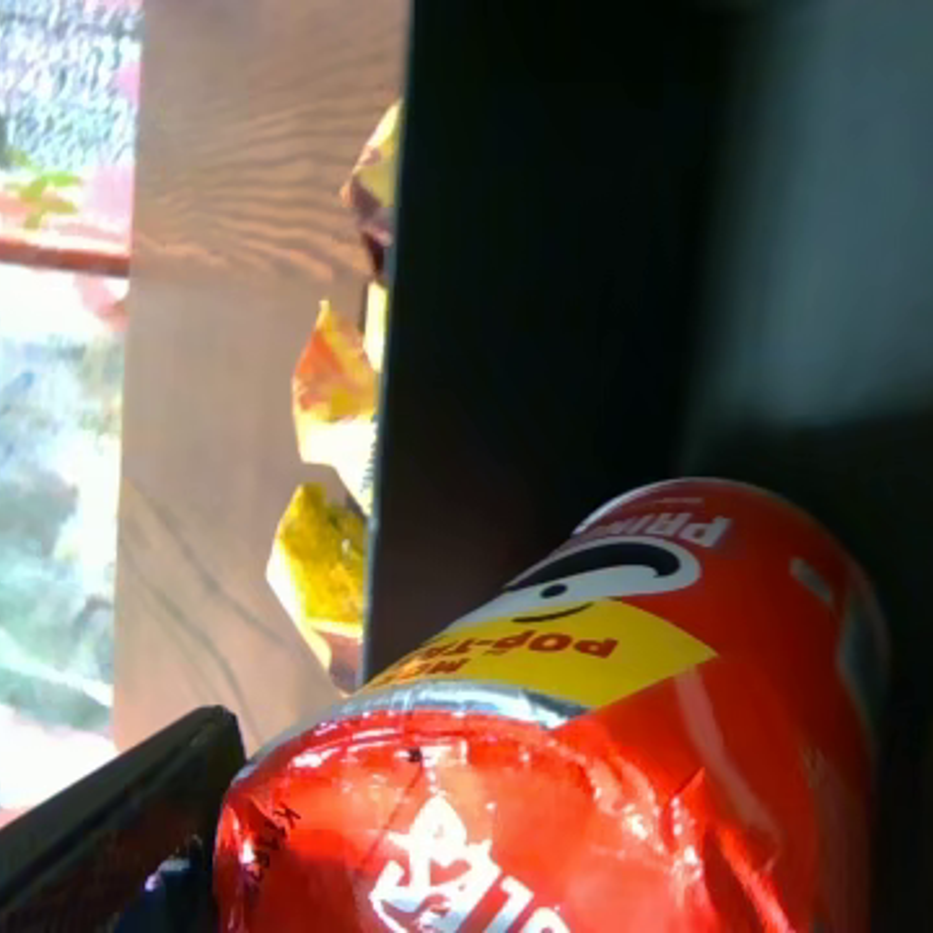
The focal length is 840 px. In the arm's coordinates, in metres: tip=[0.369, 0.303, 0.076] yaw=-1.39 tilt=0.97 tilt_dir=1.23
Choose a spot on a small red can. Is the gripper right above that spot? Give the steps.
Small red can: pixel (594, 773)
Spot straight below the gripper: (570, 771)
Error right in the picture: about 0.021 m
Error up in the picture: about 0.009 m
Picture right, in the arm's axes = (cos(yaw), sin(yaw)) = (cos(-1.39), sin(-1.39)) = (0.180, -0.984)
Picture up, in the arm's axes = (-sin(yaw), cos(yaw)) = (0.984, 0.180)
Move = error right * picture right + error up * picture up = 0.021 * (0.180, -0.984) + 0.009 * (0.984, 0.180) = (0.013, -0.019) m
Goal = tip + move = (0.369, 0.303) + (0.013, -0.019) = (0.382, 0.284) m
Length of the move = sqrt(0.013^2 + (-0.019)^2) = 0.023 m
Lined up (within 0.02 m)? 0.023 >= 0.02, so no
